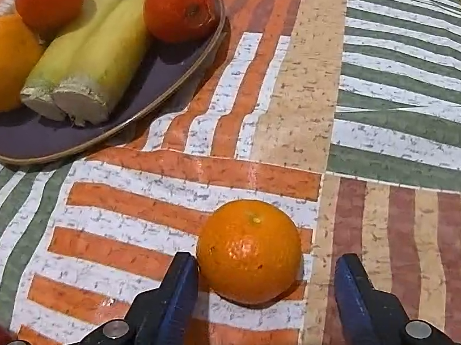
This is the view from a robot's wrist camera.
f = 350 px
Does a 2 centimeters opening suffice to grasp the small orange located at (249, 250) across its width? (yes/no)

No

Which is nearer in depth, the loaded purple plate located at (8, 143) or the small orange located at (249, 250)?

The small orange

